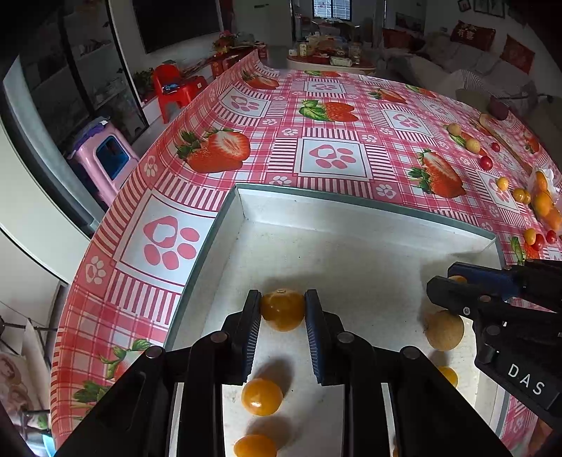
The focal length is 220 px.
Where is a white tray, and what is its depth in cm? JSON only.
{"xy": [369, 257], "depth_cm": 14.3}
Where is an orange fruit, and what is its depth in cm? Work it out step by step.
Location: (281, 307)
Edge pixels: (282, 288), (282, 331)
Size in pixels = 331 - 288 = 43 px
Actual size ~ 2.3 cm
Distance = focal length * actual size / size in pixels = 220 * 2.3 / 43 = 11.8 cm
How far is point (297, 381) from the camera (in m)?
0.103
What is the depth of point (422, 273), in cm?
13.3
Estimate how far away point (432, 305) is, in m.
0.120
